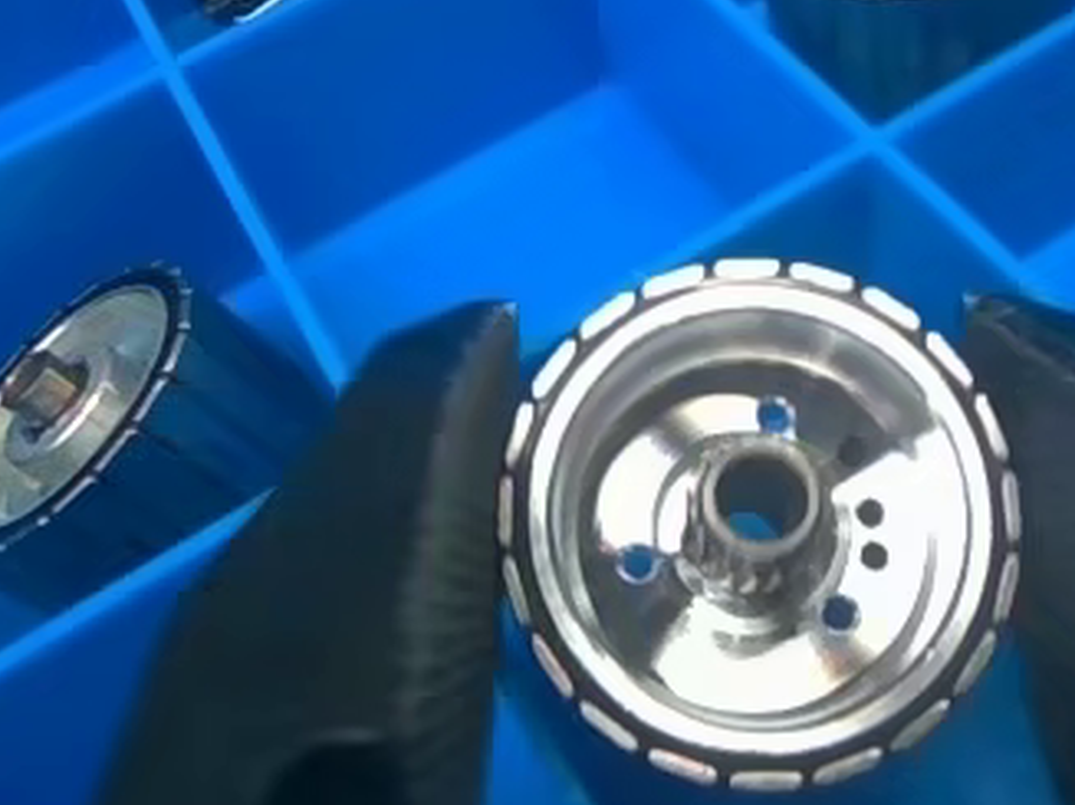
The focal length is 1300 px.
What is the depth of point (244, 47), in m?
0.144
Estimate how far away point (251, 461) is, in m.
0.129
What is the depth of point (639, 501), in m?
0.100
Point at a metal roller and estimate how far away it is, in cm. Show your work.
Pixel: (764, 517)
Edges: (757, 261), (757, 790)
Size in the image = 790 - 261 = 529 px
Physical size ≈ 3.8 cm
Depth = focal length × physical size / size in the image = 1300 × 3.8 / 529 = 9.3 cm
